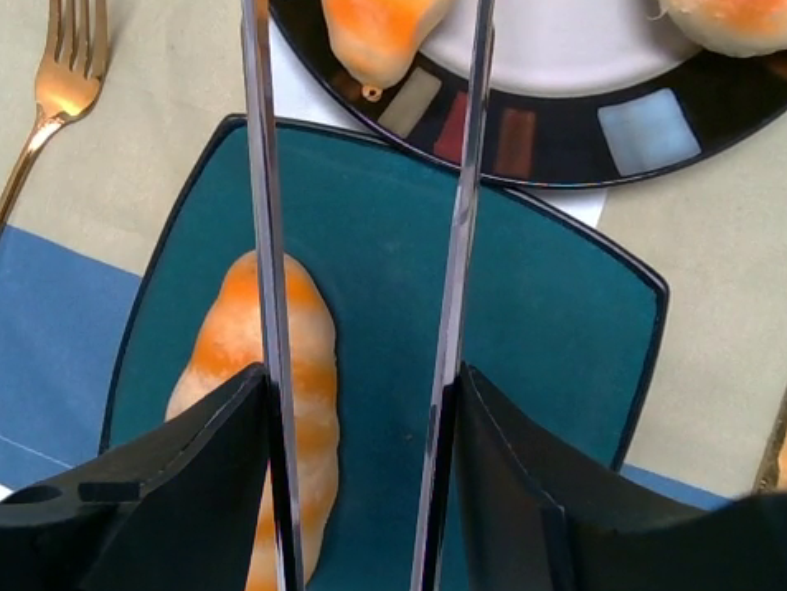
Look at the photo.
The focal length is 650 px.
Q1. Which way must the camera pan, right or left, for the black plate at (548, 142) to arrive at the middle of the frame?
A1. Right.

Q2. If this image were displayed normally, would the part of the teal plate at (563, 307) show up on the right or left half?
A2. Right.

